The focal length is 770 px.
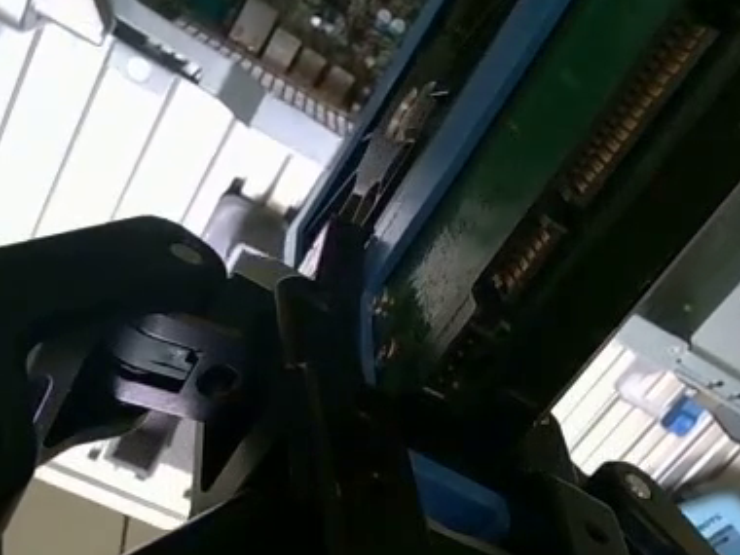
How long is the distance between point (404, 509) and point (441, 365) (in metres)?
0.032

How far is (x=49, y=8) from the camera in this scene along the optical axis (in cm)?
29.4

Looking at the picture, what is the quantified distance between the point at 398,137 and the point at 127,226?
0.072 m

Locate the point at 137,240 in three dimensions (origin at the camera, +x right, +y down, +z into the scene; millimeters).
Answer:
(-32, -5, 108)

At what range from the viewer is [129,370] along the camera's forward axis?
0.346 feet

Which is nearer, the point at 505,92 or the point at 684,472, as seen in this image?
the point at 505,92

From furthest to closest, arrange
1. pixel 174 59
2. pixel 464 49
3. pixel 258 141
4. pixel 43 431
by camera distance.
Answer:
pixel 258 141, pixel 174 59, pixel 464 49, pixel 43 431

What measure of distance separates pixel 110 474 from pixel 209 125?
293mm

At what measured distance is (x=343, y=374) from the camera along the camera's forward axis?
0.102m

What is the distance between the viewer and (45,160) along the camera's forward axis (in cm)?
49.2

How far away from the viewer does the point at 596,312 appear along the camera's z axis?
0.350 ft

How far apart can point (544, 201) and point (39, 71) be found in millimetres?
440

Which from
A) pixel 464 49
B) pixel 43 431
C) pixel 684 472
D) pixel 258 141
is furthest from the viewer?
pixel 684 472

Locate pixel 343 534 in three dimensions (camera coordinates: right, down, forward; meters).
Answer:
(-0.003, 0.025, 0.075)

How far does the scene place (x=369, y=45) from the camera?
44.2 centimetres

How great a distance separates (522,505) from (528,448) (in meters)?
0.013

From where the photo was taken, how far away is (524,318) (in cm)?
10.8

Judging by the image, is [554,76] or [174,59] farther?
[174,59]

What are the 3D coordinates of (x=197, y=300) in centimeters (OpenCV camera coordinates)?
(-2.4, 0.3, 10.9)

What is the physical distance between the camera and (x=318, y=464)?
3.25 inches

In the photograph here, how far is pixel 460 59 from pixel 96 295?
91mm

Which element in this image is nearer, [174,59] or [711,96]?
[711,96]

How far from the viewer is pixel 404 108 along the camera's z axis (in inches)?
6.74
